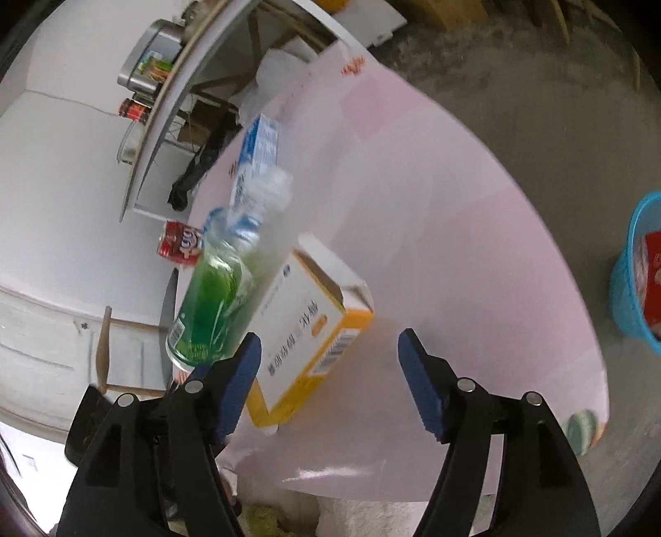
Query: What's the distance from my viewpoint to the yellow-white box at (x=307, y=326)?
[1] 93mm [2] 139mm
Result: [2]
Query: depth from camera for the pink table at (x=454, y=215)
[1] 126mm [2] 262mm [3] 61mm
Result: [1]
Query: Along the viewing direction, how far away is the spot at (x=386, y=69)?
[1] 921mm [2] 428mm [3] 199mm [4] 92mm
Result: [3]
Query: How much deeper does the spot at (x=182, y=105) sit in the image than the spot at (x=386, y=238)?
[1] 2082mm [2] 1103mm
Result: [2]
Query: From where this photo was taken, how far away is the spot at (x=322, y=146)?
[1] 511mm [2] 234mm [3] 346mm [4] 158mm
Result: [2]
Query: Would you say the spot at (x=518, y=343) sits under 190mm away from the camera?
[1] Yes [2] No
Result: [1]
